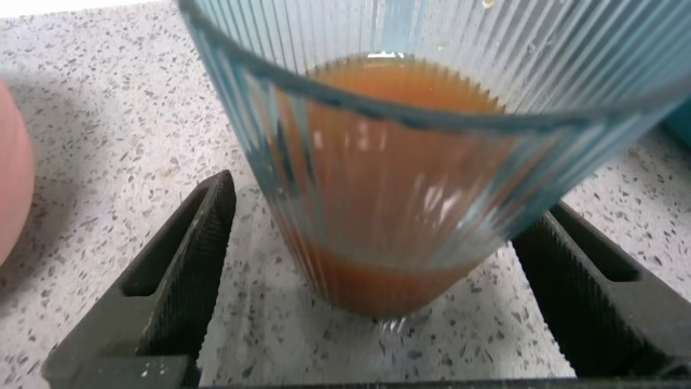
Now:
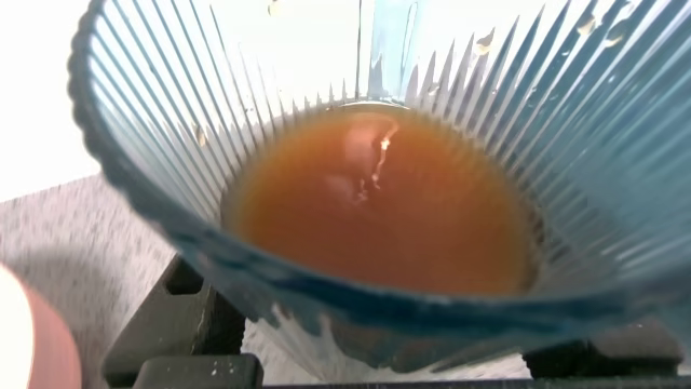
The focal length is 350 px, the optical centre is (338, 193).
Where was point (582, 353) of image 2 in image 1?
on the gripper
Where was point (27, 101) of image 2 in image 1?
out of view
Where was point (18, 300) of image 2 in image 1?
out of view
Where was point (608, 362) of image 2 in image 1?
on the gripper
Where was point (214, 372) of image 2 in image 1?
on the gripper
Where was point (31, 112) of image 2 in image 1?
out of view
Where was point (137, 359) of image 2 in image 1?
on the gripper
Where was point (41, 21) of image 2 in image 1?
out of view
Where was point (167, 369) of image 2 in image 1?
on the gripper
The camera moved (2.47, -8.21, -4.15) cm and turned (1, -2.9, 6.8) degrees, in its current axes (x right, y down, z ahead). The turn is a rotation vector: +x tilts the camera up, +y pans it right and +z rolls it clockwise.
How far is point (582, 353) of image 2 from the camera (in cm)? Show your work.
In image 1: it moves with the camera, so can't triangulate
Depth ≈ 6.9 cm
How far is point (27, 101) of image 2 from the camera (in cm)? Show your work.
In image 1: out of view, so can't triangulate
Depth ≈ 23.3 cm
